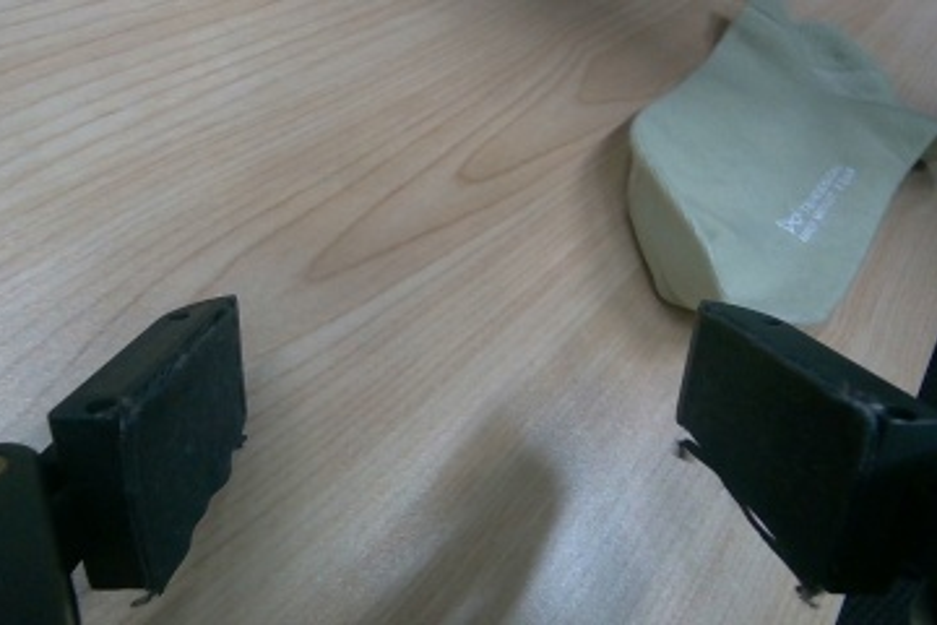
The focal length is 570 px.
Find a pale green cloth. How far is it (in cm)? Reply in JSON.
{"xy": [782, 144], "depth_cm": 18.9}
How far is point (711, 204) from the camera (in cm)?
16.3
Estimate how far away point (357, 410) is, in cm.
10.9
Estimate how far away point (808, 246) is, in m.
0.167
